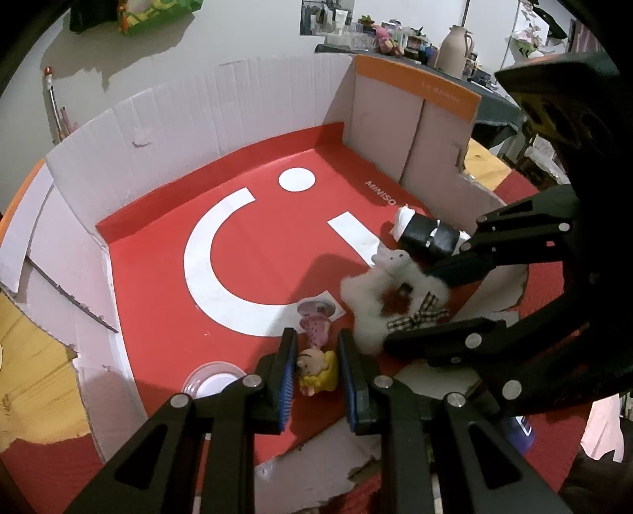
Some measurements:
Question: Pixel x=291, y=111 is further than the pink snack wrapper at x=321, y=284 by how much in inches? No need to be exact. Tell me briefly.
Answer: This image doesn't seem to have a pink snack wrapper in it.

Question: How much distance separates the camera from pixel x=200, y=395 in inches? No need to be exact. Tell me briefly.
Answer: I'd say 4 inches.

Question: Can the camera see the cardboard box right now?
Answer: yes

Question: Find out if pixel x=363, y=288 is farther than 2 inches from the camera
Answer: yes

